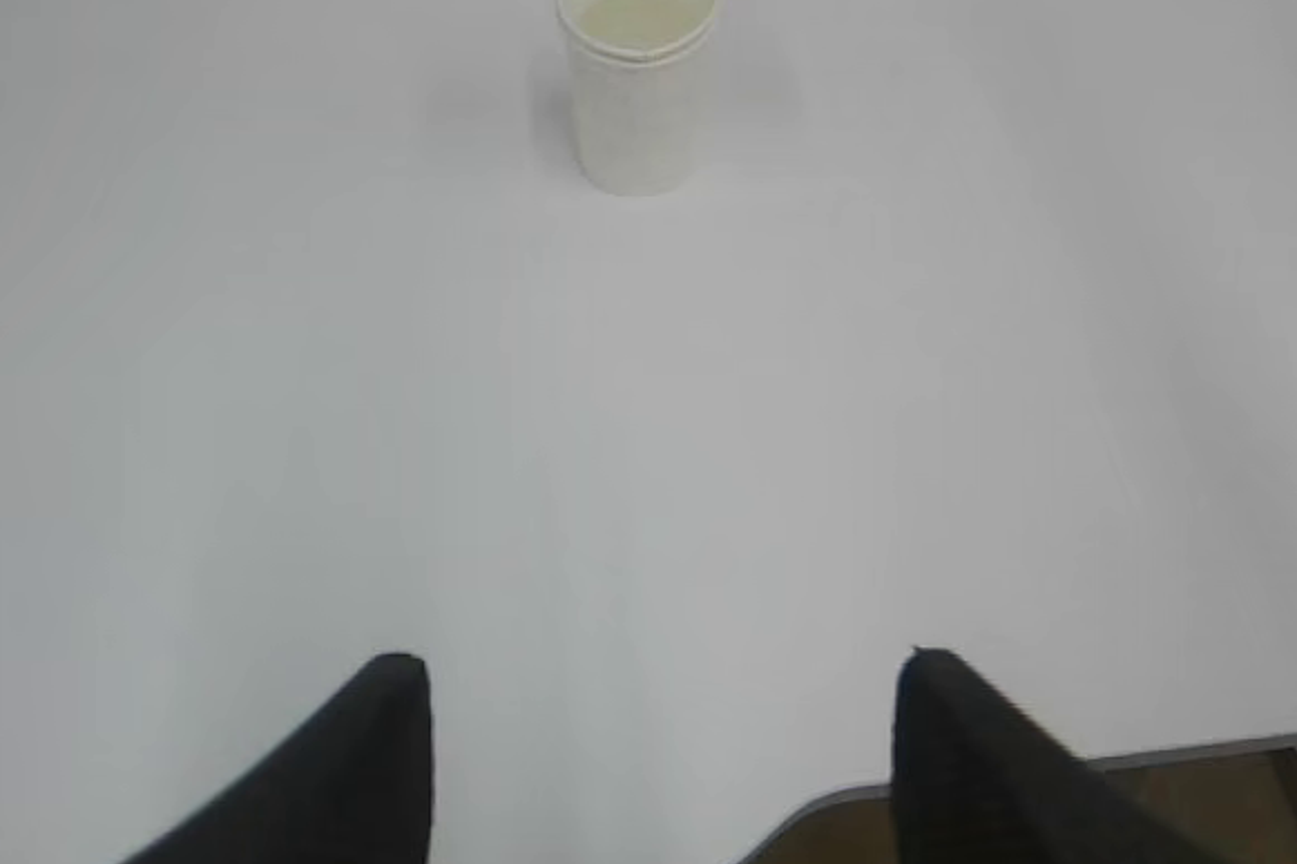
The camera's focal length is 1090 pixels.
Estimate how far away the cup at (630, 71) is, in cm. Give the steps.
True span ≈ 5.7 cm
Endpoints: (568, 71), (706, 71)
Span in the image = 706 - 568 = 138 px
Distance = focal length * true span / span in the image = 1090 * 5.7 / 138 = 45.0 cm
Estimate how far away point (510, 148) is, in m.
0.524
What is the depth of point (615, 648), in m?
0.387
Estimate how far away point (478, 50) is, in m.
0.562
